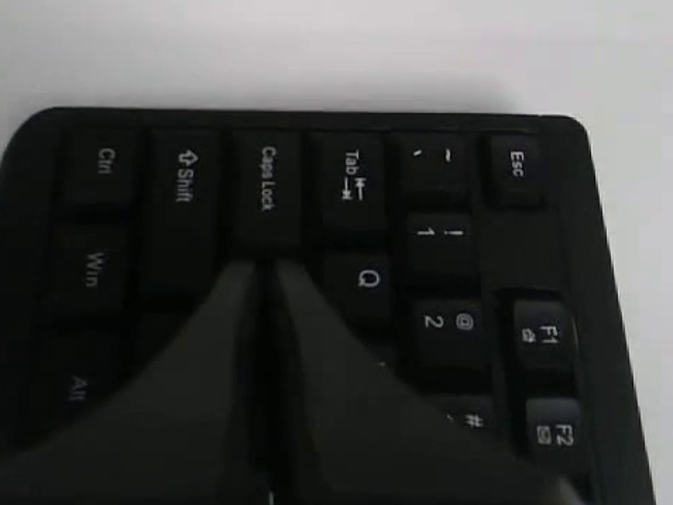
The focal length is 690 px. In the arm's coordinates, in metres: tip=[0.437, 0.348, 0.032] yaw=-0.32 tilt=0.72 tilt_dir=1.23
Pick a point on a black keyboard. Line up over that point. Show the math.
Black keyboard: pixel (130, 181)
Spot straight below the gripper: (251, 364)
Error right in the picture ≈ -0.028 m
Error up in the picture ≈ 0.038 m
Picture right, in the arm's axes = (cos(yaw), sin(yaw)) = (cos(-0.32), sin(-0.32)) = (0.949, -0.315)
Picture up, in the arm's axes = (-sin(yaw), cos(yaw)) = (0.315, 0.949)
Move = error right × picture right + error up × picture up = -0.028 × (0.949, -0.315) + 0.038 × (0.315, 0.949) = (-0.015, 0.045) m
Target = tip + move = (0.437, 0.348) + (-0.015, 0.045) = (0.422, 0.393) m
Length of the move = √((-0.015)² + 0.045²) = 0.047 m
Lined up to begin with (within 0.02 m)? 0.047 ≥ 0.02, so no
